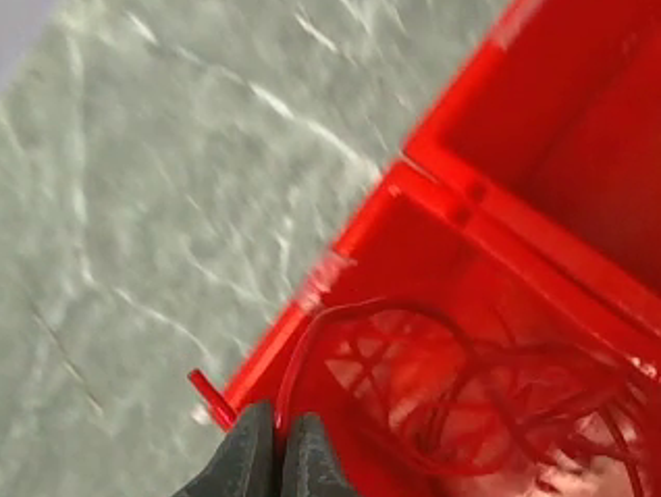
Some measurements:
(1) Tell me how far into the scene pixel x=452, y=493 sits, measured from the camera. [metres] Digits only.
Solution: 0.333
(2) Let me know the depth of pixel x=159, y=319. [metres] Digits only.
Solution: 0.429
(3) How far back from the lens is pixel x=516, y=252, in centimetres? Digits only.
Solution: 26.6
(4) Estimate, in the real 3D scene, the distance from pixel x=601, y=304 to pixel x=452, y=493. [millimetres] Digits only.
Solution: 124
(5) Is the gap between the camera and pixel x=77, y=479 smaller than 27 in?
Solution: yes
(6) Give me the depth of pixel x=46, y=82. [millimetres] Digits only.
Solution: 514
